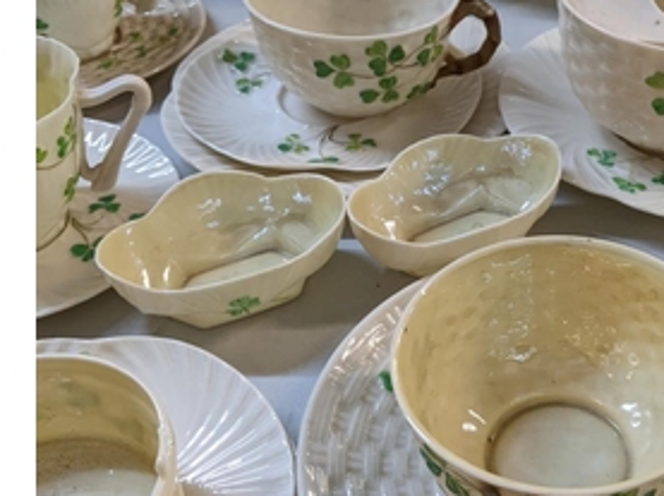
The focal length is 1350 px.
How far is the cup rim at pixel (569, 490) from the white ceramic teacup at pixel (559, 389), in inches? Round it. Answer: Close to 4 inches.
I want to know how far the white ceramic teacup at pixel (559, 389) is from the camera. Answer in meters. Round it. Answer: It's roughly 0.42 meters from the lens.
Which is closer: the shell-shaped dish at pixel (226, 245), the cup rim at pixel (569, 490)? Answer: Closer: the cup rim
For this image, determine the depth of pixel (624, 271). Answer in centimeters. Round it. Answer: I'd say 40 centimeters.
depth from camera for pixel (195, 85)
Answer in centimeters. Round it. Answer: It's about 53 centimeters away.
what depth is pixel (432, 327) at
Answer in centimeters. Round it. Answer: The camera is 39 centimeters from pixel (432, 327).
